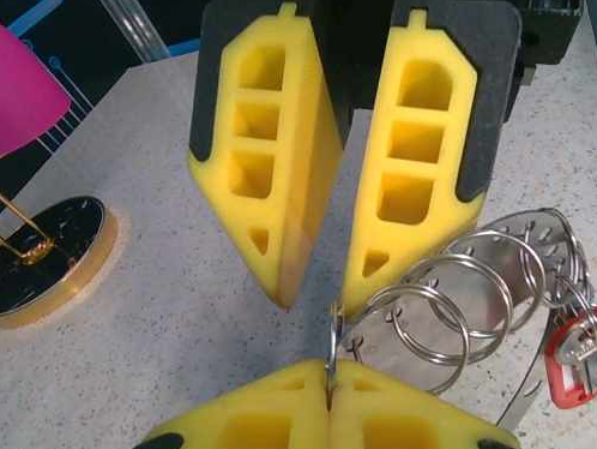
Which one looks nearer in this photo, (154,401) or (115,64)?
(154,401)

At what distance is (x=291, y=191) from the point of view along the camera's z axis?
10.5 cm

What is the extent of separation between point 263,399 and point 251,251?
3.7 cm

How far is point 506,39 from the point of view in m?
0.09

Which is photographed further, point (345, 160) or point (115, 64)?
point (115, 64)

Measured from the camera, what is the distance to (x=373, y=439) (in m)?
0.07

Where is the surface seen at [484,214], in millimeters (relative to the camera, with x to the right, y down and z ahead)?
(132, -7, 324)

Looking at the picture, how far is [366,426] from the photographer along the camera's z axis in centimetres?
7.0

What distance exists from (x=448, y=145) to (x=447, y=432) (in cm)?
5.3

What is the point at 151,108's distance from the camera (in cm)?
67.6

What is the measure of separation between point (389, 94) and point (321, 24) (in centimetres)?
3.0

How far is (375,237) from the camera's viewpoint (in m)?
0.10

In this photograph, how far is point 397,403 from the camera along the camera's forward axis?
7.3 centimetres

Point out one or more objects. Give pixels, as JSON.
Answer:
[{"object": "keyring", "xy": [504, 291]}]

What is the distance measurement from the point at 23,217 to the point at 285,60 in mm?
452

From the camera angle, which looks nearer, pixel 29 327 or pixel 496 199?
pixel 496 199

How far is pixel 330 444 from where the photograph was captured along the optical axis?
64 millimetres

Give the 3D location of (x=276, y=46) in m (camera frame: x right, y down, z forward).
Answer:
(-0.005, -0.040, 0.103)
